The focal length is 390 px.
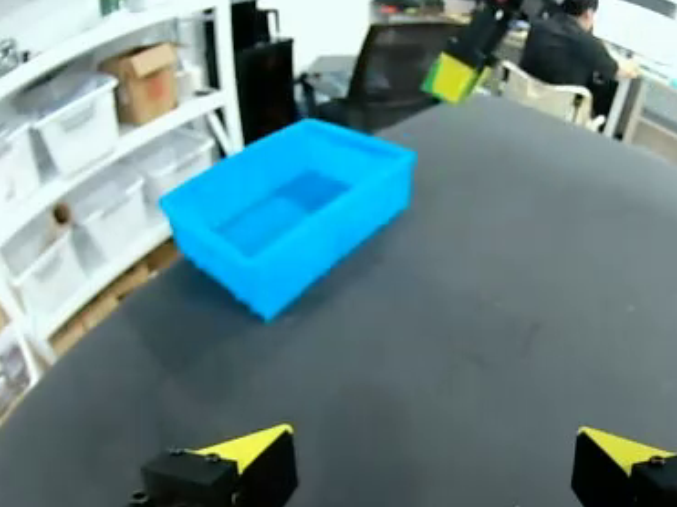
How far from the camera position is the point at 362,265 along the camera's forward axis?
1.238 feet

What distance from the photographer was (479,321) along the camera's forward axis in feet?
1.03

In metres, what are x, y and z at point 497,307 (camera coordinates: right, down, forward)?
(0.143, 0.048, 0.325)

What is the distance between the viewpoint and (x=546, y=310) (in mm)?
316

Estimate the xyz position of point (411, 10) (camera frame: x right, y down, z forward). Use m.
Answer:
(0.389, -1.695, 2.255)

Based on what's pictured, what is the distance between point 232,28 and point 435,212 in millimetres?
1626

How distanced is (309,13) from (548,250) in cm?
218.3

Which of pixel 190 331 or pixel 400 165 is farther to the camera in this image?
pixel 400 165

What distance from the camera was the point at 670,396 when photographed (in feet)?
0.74

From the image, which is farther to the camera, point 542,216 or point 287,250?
point 542,216

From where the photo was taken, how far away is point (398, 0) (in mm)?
2160

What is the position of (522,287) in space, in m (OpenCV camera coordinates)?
(0.177, 0.031, 0.341)

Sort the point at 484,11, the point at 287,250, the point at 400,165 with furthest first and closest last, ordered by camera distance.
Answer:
the point at 400,165
the point at 287,250
the point at 484,11

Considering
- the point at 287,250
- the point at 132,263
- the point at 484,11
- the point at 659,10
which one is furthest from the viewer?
the point at 659,10

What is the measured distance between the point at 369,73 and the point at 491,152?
815mm

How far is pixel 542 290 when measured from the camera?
336 mm

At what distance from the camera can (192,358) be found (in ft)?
1.01

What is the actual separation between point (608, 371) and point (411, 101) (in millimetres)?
1337

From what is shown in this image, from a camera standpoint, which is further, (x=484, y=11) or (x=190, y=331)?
(x=190, y=331)

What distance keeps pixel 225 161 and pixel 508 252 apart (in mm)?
325

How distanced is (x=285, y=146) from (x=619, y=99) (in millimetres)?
2257

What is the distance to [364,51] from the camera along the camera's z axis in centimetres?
115.2

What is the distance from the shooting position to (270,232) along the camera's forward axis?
1.383 ft
